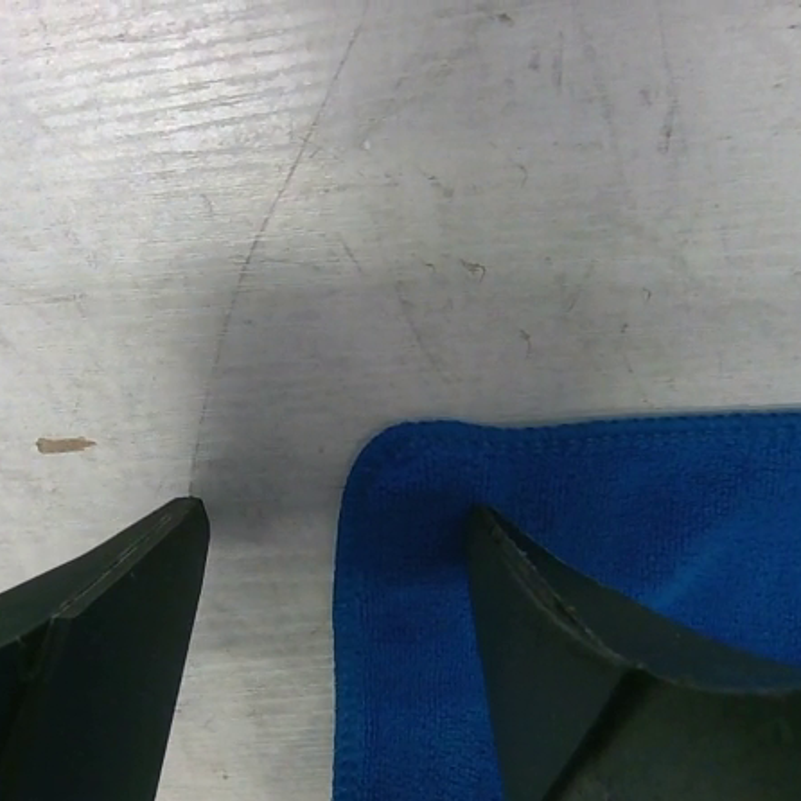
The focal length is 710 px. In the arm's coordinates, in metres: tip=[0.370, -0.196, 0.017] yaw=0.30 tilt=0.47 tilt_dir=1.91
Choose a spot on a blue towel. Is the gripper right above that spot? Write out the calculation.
Blue towel: at (778, 530)
Spot straight below the gripper: (334, 513)
Error right in the image ≈ 0.095 m
Error up in the image ≈ -0.002 m
Image right, in the arm's axes = (cos(yaw), sin(yaw)) = (cos(0.30), sin(0.30)) = (0.955, 0.296)
Image up, in the arm's axes = (-sin(yaw), cos(yaw)) = (-0.296, 0.955)
Move = error right * image right + error up * image up = 0.095 * (0.955, 0.296) + (-0.002) * (-0.296, 0.955) = (0.091, 0.026) m
Target = tip + move = (0.370, -0.196) + (0.091, 0.026) = (0.461, -0.170) m
Distance to move = sqrt(0.091^2 + 0.026^2) = 0.095 m
Lined up (within 0.02 m)? 0.095 >= 0.02, so no
